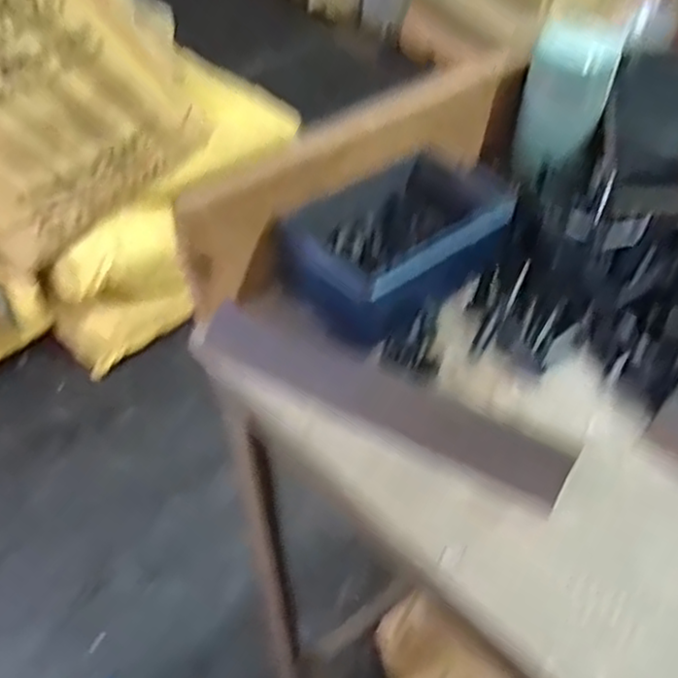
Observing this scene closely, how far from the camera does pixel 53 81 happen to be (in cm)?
128.0

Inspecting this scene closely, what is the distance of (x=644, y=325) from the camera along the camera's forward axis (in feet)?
1.504

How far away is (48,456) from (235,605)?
563 mm

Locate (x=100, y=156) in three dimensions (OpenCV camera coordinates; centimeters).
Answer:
(-46.8, -35.7, 142.1)

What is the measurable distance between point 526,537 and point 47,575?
1.126m

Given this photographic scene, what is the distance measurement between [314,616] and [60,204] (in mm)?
903

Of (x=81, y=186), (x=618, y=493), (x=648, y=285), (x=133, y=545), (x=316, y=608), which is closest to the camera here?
(x=618, y=493)

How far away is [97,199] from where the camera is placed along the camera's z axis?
1465mm

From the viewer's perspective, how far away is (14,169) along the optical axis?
1323 mm

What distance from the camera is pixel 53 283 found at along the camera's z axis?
1487 millimetres

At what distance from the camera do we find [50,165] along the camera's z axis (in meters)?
1.363

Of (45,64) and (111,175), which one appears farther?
(111,175)

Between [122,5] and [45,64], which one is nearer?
[45,64]

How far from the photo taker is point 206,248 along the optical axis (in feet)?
1.546

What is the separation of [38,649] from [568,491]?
1.077m

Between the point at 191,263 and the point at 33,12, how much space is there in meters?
0.958

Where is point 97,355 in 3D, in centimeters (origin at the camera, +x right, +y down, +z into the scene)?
(-52.4, 3.7, 157.2)

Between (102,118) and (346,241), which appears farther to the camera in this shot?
(102,118)

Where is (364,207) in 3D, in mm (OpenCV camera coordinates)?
(19, -95, 522)

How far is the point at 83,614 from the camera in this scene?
1216mm

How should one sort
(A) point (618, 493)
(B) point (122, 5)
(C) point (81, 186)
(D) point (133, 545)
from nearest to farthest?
(A) point (618, 493), (D) point (133, 545), (C) point (81, 186), (B) point (122, 5)

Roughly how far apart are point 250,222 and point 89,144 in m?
1.042

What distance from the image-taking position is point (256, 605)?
3.536 feet
